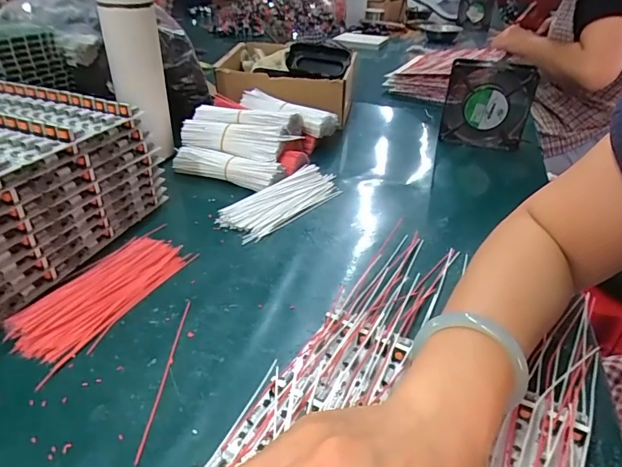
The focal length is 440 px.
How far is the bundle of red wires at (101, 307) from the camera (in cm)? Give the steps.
Edge pixels: (20, 356), (172, 244)
Actual size ≈ 16.7 cm
Size in the image = √((172 − 20)² + (356 − 244)²) = 189 px
Distance from the camera = focal length × actual size ÷ size in the image = 440 × 16.7 ÷ 189 = 38.9 cm
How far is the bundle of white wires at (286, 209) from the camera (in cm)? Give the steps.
Edge pixels: (229, 228), (334, 175)
Actual size ≈ 14.0 cm
Size in the image = √((334 − 229)² + (228 − 175)²) = 118 px
Distance from the camera = focal length × actual size ÷ size in the image = 440 × 14.0 ÷ 118 = 52.2 cm
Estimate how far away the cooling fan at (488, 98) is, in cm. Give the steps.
Edge pixels: (497, 62), (480, 147)
Actual size ≈ 13.0 cm
Size in the image = √((497 − 480)² + (147 − 62)²) = 87 px
Distance from the camera = focal length × actual size ÷ size in the image = 440 × 13.0 ÷ 87 = 65.7 cm
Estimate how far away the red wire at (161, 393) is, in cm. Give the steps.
Edge pixels: (190, 300), (134, 466)
Actual size ≈ 12.8 cm
Size in the image = √((190 − 134)² + (466 − 300)²) = 175 px
Distance from the camera = focal length × actual size ÷ size in the image = 440 × 12.8 ÷ 175 = 32.2 cm
